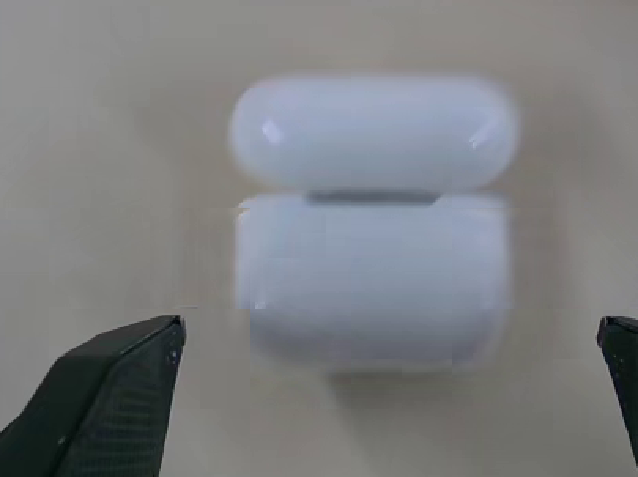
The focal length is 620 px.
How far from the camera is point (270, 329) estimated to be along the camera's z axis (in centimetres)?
9.7

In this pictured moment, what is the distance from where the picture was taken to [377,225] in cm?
9.8

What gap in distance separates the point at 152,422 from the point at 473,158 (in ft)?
0.210

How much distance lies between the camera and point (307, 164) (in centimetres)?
10.2

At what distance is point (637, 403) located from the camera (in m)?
0.086

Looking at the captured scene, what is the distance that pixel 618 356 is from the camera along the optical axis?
93 mm

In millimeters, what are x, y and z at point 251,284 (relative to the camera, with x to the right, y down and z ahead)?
(-11, 7, 99)

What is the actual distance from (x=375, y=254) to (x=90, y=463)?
0.050 meters

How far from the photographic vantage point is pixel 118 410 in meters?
0.072

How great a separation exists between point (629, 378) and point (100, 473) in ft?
0.241

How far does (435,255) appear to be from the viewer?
9.5 centimetres

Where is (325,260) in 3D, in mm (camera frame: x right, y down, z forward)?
(1, 4, 96)

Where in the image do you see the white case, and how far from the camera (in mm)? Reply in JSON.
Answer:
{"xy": [372, 281], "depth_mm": 94}

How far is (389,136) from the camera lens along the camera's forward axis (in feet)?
0.328

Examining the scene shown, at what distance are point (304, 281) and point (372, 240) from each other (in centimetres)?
1.2
